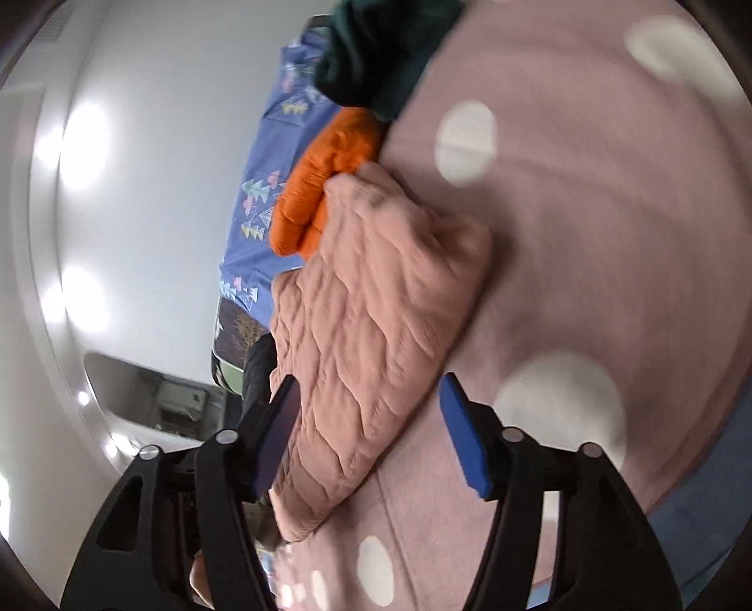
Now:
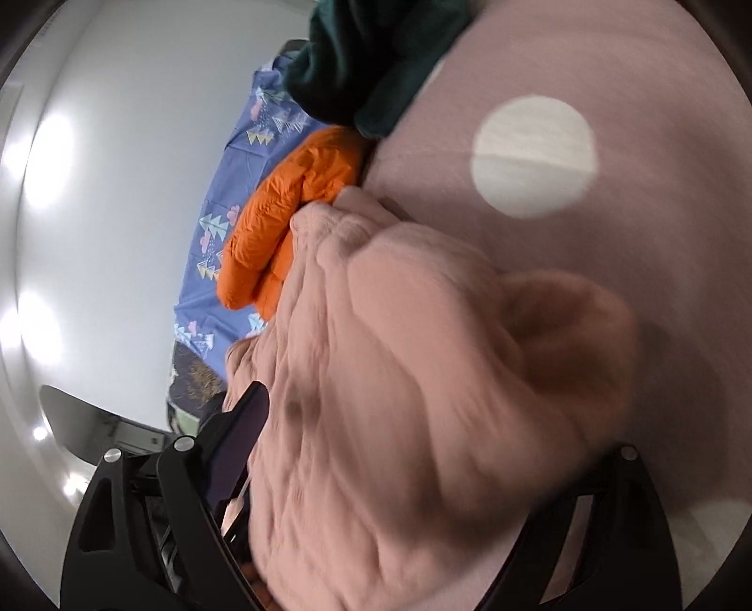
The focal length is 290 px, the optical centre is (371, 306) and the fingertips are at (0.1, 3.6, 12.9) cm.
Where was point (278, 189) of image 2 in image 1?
[314, 163]
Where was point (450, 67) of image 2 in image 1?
[436, 66]
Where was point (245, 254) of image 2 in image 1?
[292, 213]
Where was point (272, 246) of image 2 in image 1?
[312, 206]
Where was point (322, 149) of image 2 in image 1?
[347, 132]
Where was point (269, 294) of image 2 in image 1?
[311, 243]
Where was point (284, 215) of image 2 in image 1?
[320, 182]
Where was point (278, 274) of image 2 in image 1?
[318, 226]
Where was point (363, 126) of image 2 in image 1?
[377, 111]
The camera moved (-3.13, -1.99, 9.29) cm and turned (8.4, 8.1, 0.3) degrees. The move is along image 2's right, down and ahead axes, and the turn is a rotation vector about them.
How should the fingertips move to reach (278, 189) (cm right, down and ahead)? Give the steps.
In image 1: (314, 163)
Lens distortion: too large to triangulate
Depth ≈ 27.7 cm
Right of the camera ≈ -9.9 cm
Down from the camera ≈ -12.4 cm
Offset = (right, down, depth) − fingertips = (-9.9, -12.4, 27.7) − (0.1, 3.6, 12.9) = (-10.0, -16.0, 14.8) cm
If I closed now, would that point be between the fingertips? no
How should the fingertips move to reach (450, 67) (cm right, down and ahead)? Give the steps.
In image 1: (436, 66)
Lens distortion: too large to triangulate
Depth ≈ 17.1 cm
Right of the camera ≈ 6.5 cm
Down from the camera ≈ -19.7 cm
Offset = (right, down, depth) − fingertips = (6.5, -19.7, 17.1) − (0.1, 3.6, 12.9) = (6.4, -23.3, 4.2) cm
If I closed now, would that point be between the fingertips? no
